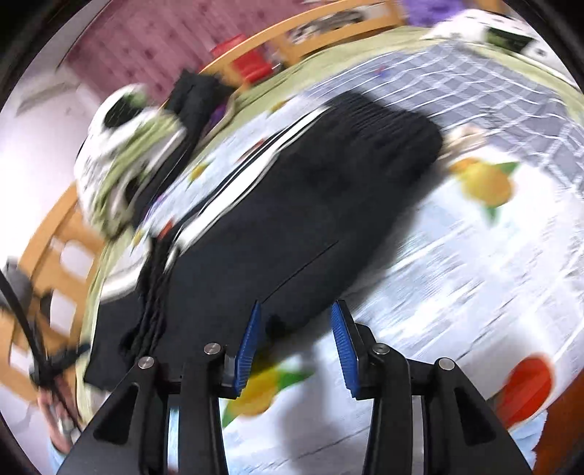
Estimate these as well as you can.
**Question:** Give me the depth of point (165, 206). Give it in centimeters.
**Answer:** Its depth is about 49 centimeters.

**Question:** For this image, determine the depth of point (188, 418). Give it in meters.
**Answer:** Somewhere near 0.04 meters.

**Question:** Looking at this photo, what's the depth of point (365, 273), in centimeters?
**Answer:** Looks like 16 centimeters.

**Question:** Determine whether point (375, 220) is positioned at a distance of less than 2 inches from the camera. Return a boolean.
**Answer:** false

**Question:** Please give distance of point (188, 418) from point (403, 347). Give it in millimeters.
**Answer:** 118 millimeters or so.

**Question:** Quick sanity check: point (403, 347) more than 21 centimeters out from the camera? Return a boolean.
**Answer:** false

